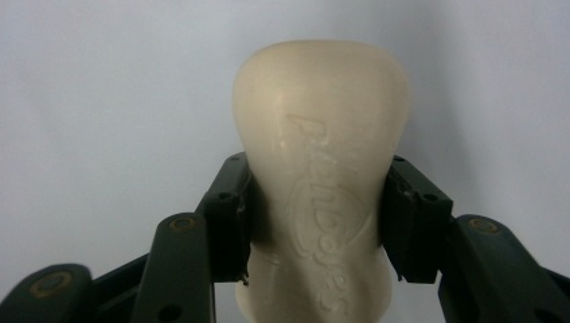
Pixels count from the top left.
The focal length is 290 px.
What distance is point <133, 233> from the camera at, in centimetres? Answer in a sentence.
Point <133, 233> sits 16.5 centimetres from the camera.
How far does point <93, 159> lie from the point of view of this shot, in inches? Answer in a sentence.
From where the picture was taken, point <93, 159> is about 6.2 inches away.
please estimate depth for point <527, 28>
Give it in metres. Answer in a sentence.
In camera coordinates, point <527, 28> has a depth of 0.148 metres.
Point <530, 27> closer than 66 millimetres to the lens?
No.
